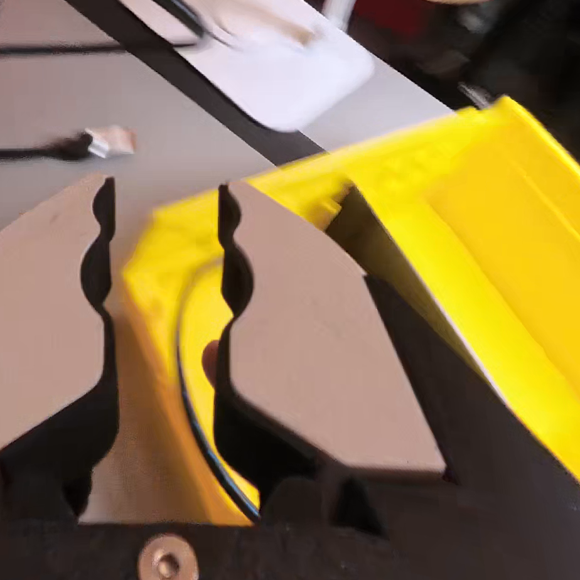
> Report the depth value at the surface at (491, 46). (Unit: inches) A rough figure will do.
About 50 inches
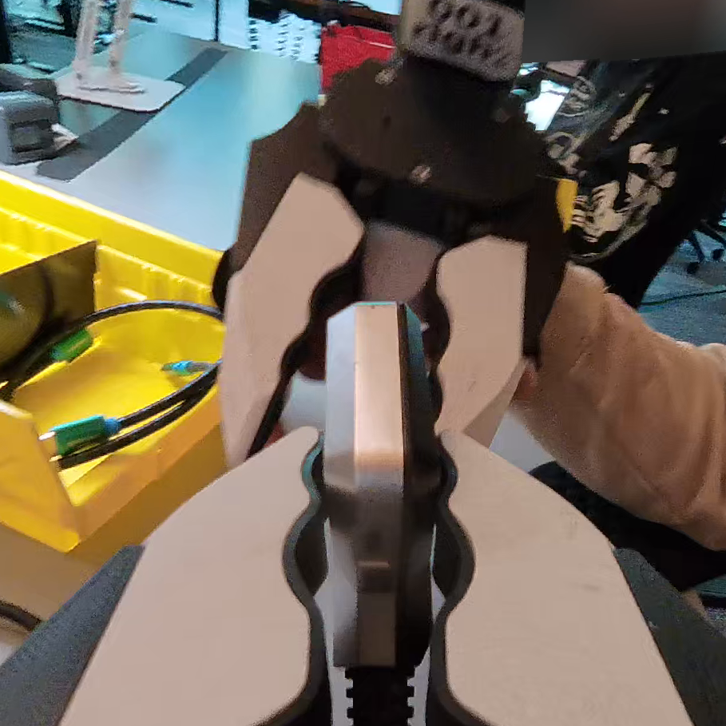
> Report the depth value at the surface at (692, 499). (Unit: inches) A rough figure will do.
About 16 inches
